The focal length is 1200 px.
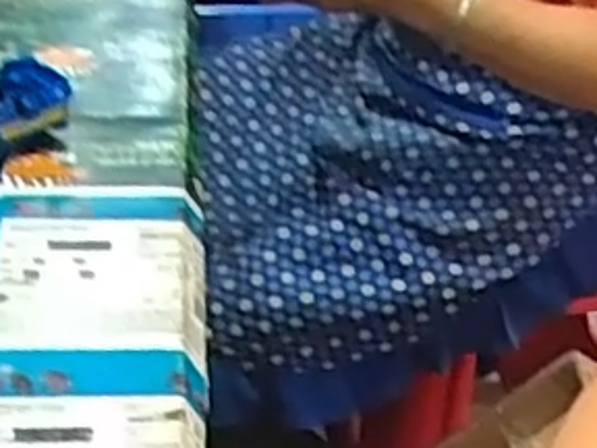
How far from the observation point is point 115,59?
932mm

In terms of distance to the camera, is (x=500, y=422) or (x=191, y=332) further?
(x=500, y=422)

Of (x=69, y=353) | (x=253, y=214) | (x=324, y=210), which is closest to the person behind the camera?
(x=69, y=353)

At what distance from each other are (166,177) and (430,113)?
440 mm

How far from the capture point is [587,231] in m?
1.060

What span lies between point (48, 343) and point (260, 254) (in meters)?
0.527

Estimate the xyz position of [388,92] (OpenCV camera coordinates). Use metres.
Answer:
(0.093, -0.135, 1.228)

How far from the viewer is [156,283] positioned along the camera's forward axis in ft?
2.077

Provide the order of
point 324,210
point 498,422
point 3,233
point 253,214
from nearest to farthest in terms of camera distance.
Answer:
point 3,233 → point 498,422 → point 324,210 → point 253,214

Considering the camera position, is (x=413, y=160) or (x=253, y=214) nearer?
(x=413, y=160)

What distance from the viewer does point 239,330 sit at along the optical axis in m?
1.091

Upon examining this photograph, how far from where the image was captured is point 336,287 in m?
1.068

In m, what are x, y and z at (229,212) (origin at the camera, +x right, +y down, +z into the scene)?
(-0.075, -0.012, 1.292)

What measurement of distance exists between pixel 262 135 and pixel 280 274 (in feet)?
1.064

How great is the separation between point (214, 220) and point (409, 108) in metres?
0.259

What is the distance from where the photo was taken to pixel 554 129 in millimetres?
1057

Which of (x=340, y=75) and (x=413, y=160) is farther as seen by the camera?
(x=340, y=75)

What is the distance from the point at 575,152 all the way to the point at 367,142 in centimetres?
21.5

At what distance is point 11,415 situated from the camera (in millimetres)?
536

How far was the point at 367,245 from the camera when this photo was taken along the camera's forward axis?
1.069 metres

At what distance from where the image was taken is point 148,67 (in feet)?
2.965

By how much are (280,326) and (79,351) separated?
51.2cm

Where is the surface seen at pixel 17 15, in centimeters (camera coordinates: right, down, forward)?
(-23.8, -17.6, 101.7)
